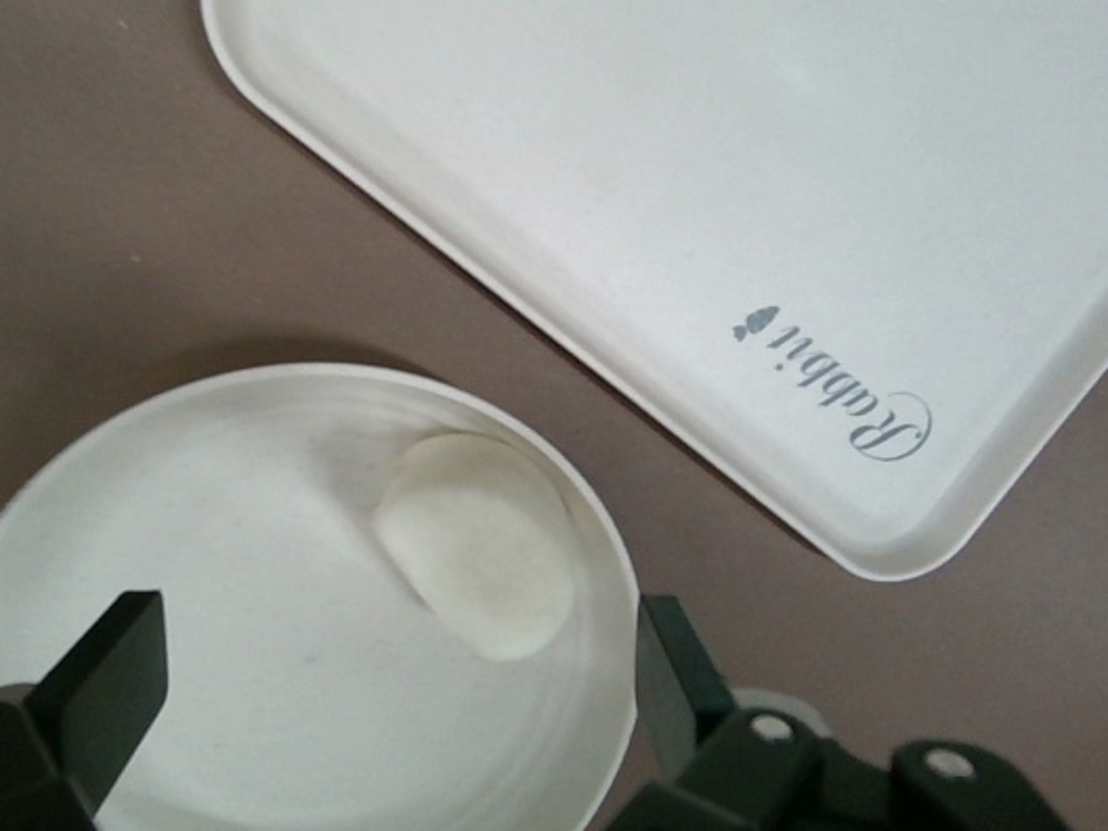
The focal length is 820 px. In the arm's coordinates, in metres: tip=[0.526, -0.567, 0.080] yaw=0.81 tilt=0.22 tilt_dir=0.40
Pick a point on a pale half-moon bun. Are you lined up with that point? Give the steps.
Pale half-moon bun: pixel (479, 542)
Where the gripper would land: (370, 528)
Offset right in the picture ≈ 0.028 m
Offset up in the picture ≈ -0.003 m
Picture right, in the arm's axes = (cos(yaw), sin(yaw)) = (cos(0.81), sin(0.81)) = (0.689, 0.724)
Picture up, in the arm's axes = (-sin(yaw), cos(yaw)) = (-0.724, 0.689)
Move = offset right × picture right + offset up × picture up = 0.028 × (0.689, 0.724) + (-0.003) × (-0.724, 0.689) = (0.021, 0.018) m
Goal = tip + move = (0.526, -0.567) + (0.021, 0.018) = (0.547, -0.549) m
Distance to move = √(0.021² + 0.018²) = 0.028 m
Lined up (within 0.02 m)? 0.028 ≥ 0.02, so no
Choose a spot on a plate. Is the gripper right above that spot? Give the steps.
Plate: pixel (194, 538)
Where the gripper would land: (370, 528)
Offset right in the picture ≈ -0.050 m
Offset up in the picture ≈ -0.007 m
Picture right, in the arm's axes = (cos(yaw), sin(yaw)) = (cos(0.81), sin(0.81)) = (0.689, 0.724)
Picture up, in the arm's axes = (-sin(yaw), cos(yaw)) = (-0.724, 0.689)
Move = offset right × picture right + offset up × picture up = -0.050 × (0.689, 0.724) + (-0.007) × (-0.724, 0.689) = (-0.029, -0.041) m
Goal = tip + move = (0.526, -0.567) + (-0.029, -0.041) = (0.497, -0.608) m
Distance to move = √((-0.029)² + (-0.041)²) = 0.050 m
Lined up (within 0.02 m)? 0.050 ≥ 0.02, so no
